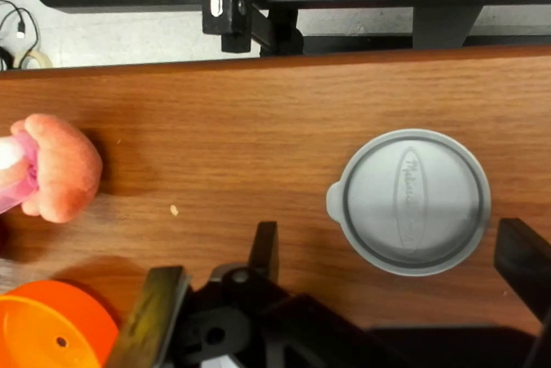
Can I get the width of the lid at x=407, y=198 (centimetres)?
6.5 centimetres

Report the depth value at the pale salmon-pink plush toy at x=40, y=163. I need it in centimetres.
19.8 centimetres

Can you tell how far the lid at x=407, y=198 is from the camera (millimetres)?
179 millimetres

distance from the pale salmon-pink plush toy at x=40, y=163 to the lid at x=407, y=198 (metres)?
0.179 metres

